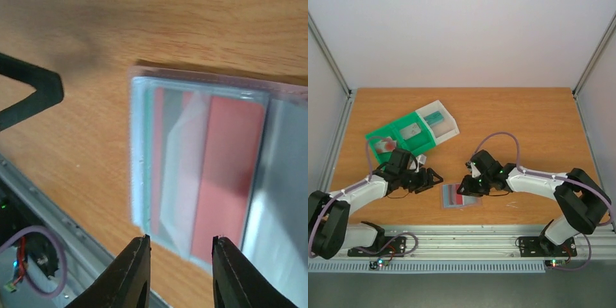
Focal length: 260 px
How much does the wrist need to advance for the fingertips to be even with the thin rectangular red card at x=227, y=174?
1.1 inches

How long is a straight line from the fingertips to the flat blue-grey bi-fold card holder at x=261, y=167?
1.8 inches

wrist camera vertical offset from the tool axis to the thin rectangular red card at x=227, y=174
0.7 inches up

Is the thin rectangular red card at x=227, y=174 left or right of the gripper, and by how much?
0.8 inches right

